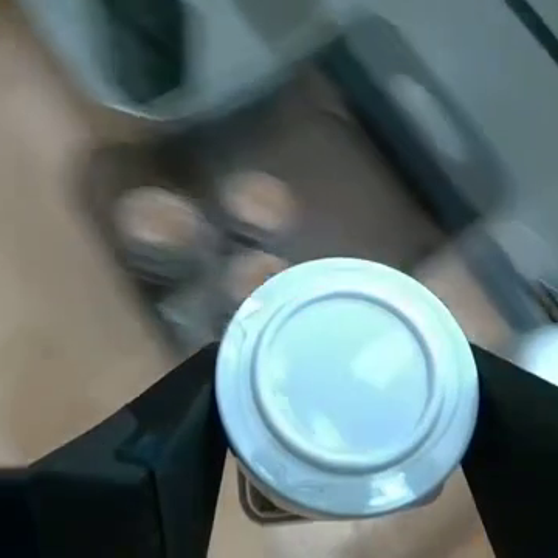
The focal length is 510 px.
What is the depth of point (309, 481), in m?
0.079
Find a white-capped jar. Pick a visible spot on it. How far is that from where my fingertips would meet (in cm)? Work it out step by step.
Where the fingertips would meet: pixel (340, 365), depth ≈ 10.9 cm
White-capped jar: pixel (347, 372), depth ≈ 8.5 cm
Forward = object depth - fingertip depth = 8.5 - 10.9 = -2.4 cm
Right of the fingertips ≈ -0.1 cm
Down from the fingertips ≈ -0.3 cm
Straight-line distance = √(forward² + right² + down²) = √((-2.4)² + (-0.1)² + (-0.3)²) = 2.4 cm
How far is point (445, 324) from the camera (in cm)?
9.0
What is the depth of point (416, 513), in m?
0.296
